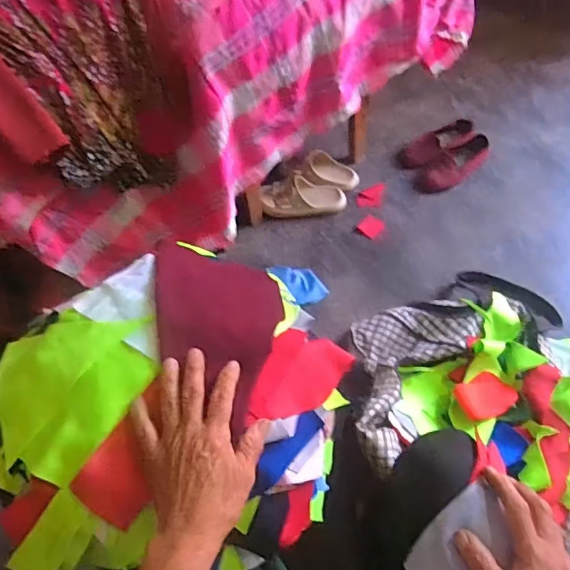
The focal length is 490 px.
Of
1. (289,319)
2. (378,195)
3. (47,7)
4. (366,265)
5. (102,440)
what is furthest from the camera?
(378,195)

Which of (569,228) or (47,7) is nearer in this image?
(47,7)

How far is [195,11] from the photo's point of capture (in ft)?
2.392

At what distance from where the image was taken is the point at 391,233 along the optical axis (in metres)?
1.234

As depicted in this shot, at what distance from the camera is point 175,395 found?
1.464 feet

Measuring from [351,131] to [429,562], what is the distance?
3.494ft

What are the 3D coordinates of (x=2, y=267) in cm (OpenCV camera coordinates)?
(-64.6, -4.1, 112.9)

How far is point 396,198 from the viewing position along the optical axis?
4.239 ft

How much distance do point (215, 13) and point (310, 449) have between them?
2.085 ft

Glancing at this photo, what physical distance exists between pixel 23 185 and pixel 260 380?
0.523 m

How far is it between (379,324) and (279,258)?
0.309m

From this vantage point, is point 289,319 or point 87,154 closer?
point 289,319

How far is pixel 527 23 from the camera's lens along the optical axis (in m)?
1.904

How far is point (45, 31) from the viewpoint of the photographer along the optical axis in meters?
0.693

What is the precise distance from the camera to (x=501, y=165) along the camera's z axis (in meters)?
1.370

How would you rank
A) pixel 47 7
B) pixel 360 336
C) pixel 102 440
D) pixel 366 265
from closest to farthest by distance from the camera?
pixel 102 440 → pixel 47 7 → pixel 360 336 → pixel 366 265

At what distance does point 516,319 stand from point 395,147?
25.99 inches

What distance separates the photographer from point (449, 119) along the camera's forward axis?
147.6cm

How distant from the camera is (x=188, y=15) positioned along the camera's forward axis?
72.8cm

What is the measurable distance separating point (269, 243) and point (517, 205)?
67.0cm

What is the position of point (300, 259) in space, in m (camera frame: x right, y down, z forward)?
(0.038, -0.062, 1.183)

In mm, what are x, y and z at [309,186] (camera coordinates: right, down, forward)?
(61, -250, 1260)

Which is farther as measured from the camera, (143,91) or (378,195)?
(378,195)
